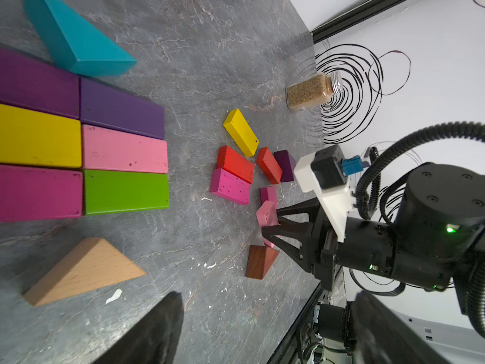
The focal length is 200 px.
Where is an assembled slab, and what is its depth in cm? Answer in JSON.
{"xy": [72, 142], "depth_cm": 13.3}
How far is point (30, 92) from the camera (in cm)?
11.9
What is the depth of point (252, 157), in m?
0.33
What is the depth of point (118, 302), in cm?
15.9
